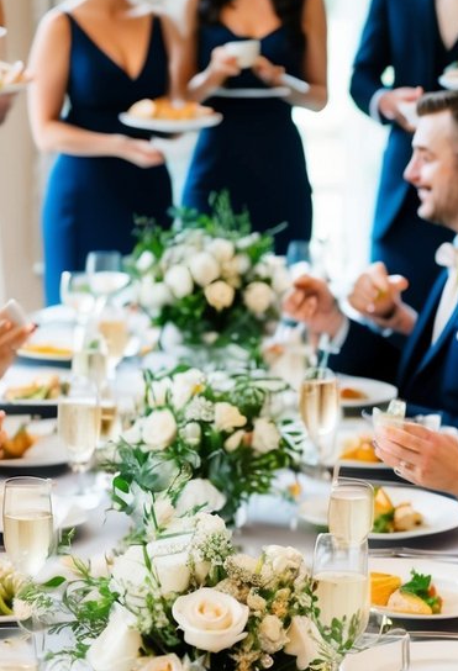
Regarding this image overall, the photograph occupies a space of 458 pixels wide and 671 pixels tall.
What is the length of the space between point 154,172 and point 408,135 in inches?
35.3

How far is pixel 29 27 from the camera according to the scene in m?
6.66

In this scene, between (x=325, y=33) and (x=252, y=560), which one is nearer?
(x=252, y=560)

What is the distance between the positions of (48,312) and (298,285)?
1.11 m

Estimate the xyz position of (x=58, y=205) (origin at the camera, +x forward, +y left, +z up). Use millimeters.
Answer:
(5529, 576, 440)

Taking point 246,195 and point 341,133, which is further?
point 341,133

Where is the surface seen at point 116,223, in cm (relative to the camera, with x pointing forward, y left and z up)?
(549, 38, 37)

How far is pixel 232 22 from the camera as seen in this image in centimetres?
565

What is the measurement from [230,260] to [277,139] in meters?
2.30

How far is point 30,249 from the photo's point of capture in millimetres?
6783

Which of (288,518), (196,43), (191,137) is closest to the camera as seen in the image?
(288,518)

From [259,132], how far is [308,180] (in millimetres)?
276

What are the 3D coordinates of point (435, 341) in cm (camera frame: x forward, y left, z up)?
(364, -46, -1)

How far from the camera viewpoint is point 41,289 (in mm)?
6942

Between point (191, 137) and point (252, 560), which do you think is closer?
point (252, 560)

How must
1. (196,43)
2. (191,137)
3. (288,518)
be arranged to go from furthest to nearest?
(191,137), (196,43), (288,518)

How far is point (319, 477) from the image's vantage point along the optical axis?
2.95 metres

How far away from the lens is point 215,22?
18.4 ft

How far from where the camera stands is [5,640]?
160 cm

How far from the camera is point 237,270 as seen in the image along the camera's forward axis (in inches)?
137

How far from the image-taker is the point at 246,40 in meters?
5.59

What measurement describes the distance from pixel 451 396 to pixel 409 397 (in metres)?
0.18

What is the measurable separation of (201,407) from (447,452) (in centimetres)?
40
